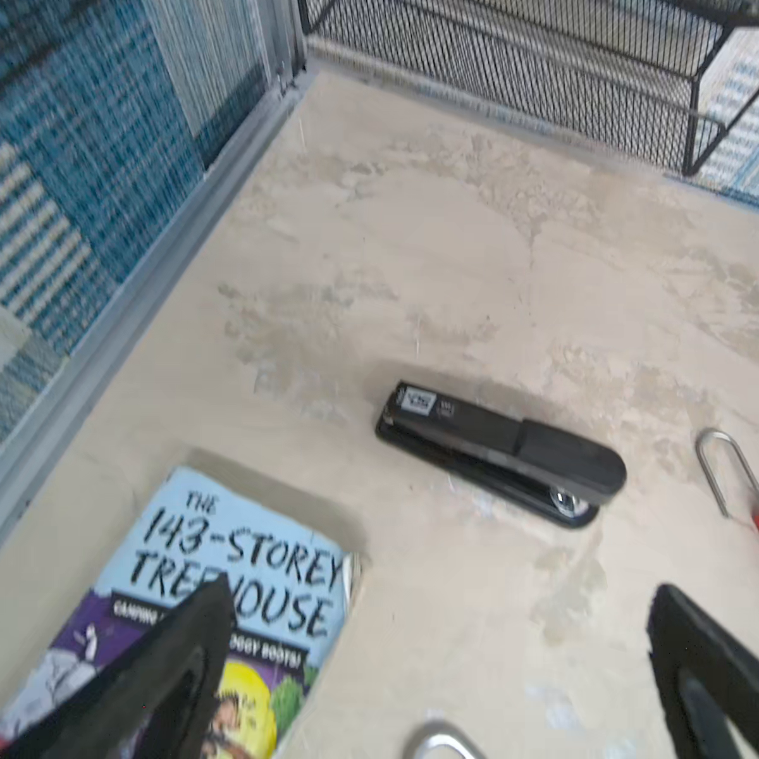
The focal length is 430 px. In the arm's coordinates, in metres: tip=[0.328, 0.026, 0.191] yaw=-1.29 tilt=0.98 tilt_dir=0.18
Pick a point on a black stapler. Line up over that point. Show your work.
Black stapler: at (555, 472)
Where the gripper would land: (390, 617)
Offset right in the picture ≈ 0.086 m
Offset up in the picture ≈ 0.066 m
Picture right, in the arm's axes = (cos(yaw), sin(yaw)) = (cos(-1.29), sin(-1.29)) = (0.277, -0.961)
Picture up, in the arm's axes = (-sin(yaw), cos(yaw)) = (0.961, 0.277)
Move = offset right × picture right + offset up × picture up = 0.086 × (0.277, -0.961) + 0.066 × (0.961, 0.277) = (0.087, -0.064) m
New position = tip + move = (0.328, 0.026) + (0.087, -0.064) = (0.415, -0.038) m
Length of the move = √(0.087² + (-0.064)²) = 0.108 m
Lined up before moving (within 0.02 m)? 0.108 ≥ 0.02, so no
